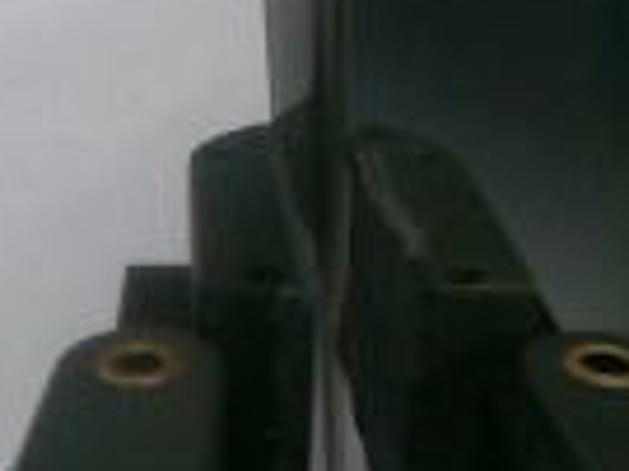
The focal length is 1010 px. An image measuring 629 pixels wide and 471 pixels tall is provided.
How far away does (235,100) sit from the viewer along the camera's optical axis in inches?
12.99

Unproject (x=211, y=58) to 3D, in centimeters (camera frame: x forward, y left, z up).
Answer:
(34.1, 3.5, 5.9)

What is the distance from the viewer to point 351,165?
0.109 meters

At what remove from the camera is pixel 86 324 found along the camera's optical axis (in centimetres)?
26.6

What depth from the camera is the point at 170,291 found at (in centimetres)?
9.9

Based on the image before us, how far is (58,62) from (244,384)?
26.0 cm

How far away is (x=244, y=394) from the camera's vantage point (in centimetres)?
8.7

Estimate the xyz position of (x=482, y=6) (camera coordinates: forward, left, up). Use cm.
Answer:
(11.9, -1.9, 2.6)

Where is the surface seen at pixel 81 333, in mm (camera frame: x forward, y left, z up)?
(264, 62, -26)

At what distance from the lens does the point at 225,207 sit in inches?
4.04

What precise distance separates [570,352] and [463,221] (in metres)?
0.020

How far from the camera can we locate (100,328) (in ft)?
0.873

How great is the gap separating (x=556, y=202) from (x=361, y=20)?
0.144ft

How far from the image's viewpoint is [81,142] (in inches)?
12.06

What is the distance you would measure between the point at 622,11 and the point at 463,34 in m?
0.020

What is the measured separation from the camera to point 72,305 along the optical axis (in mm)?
269

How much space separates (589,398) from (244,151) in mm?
54
